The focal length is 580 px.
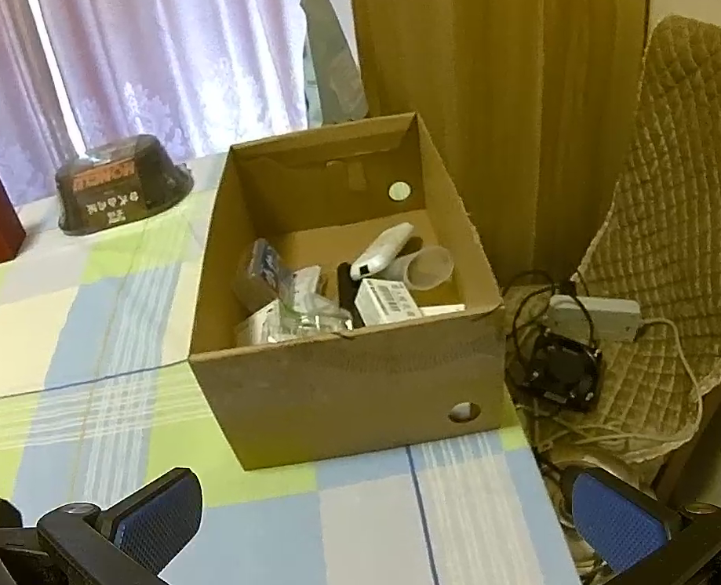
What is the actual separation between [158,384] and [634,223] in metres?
0.777

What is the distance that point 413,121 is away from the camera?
0.619 metres

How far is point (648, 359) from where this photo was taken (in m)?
0.874

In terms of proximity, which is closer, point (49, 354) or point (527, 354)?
point (49, 354)

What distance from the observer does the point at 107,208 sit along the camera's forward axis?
771mm

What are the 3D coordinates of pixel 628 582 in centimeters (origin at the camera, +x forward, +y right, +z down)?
(6.4, 3.5, 3.7)

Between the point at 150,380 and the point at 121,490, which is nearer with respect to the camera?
the point at 121,490

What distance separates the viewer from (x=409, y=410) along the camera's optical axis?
0.420 meters

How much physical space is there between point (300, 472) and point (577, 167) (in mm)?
828

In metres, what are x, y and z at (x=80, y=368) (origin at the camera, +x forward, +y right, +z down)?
(0.571, -0.298, 0.077)

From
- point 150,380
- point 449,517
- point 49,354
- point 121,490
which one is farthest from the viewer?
point 49,354

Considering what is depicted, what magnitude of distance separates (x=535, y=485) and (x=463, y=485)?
0.054 m

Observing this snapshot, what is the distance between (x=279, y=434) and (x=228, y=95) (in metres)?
1.460

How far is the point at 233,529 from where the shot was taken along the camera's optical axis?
410 mm

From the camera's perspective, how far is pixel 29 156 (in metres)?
1.637

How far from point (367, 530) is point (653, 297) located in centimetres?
69.1

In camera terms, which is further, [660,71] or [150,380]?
[660,71]

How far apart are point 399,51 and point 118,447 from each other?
68.3 centimetres

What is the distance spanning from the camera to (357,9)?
0.801 m

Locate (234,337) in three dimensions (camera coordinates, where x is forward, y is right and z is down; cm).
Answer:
(48.6, -10.6, 3.7)

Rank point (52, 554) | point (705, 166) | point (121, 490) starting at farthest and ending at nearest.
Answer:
point (705, 166), point (121, 490), point (52, 554)

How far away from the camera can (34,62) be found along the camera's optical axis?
146.2 centimetres

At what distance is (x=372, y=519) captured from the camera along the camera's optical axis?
15.85 inches
